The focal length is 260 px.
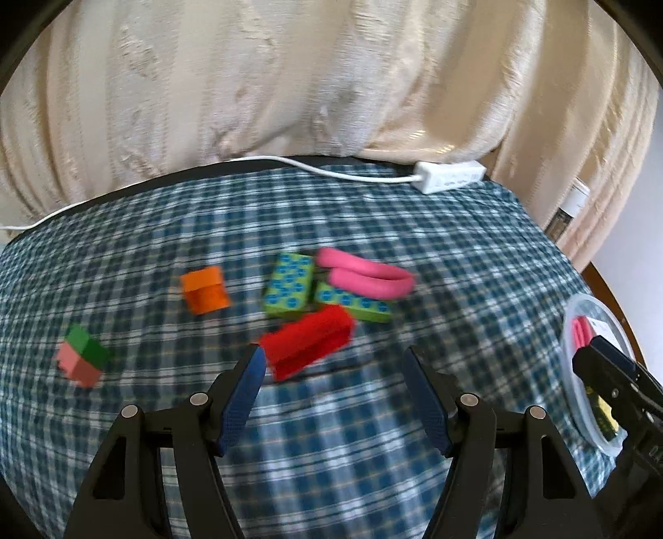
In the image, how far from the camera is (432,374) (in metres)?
0.090

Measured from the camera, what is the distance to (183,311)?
0.625 feet

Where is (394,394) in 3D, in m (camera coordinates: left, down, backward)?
(-0.045, 0.082, -0.168)

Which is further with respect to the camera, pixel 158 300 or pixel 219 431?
pixel 158 300

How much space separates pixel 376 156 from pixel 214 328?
1.142ft

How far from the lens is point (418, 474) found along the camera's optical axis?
12.9 centimetres

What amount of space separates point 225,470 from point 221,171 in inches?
15.10

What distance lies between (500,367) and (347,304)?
0.503 ft

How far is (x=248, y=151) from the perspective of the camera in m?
0.355

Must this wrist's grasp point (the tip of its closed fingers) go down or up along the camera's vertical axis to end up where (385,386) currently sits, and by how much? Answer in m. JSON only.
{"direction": "down", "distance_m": 0.041}

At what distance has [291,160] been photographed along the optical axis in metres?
0.360

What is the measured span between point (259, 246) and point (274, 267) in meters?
0.033

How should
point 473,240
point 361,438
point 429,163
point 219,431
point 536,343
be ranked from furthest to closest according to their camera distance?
point 429,163 > point 473,240 > point 536,343 > point 361,438 > point 219,431

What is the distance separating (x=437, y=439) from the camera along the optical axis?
67 mm

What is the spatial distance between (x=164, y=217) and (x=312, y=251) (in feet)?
0.656

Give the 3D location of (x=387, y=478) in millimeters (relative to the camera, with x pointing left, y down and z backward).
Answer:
(-36, 129, -128)

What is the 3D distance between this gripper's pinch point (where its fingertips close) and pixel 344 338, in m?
0.052

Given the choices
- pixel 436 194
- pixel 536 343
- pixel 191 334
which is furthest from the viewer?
pixel 436 194

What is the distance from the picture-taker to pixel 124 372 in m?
0.144

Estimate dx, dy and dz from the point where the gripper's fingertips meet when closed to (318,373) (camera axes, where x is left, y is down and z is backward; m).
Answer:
(0.009, 0.031, -0.043)

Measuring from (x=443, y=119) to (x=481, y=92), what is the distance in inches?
3.52

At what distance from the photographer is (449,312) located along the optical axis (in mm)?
221

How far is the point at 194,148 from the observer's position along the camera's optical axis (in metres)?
0.316

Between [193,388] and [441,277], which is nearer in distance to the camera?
[193,388]

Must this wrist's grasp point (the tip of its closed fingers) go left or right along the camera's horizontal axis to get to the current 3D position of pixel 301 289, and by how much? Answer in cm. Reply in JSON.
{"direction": "left", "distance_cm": 2.4}

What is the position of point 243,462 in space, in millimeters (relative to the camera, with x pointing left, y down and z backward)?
(57, 116, -126)

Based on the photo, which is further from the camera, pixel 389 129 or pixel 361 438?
pixel 389 129
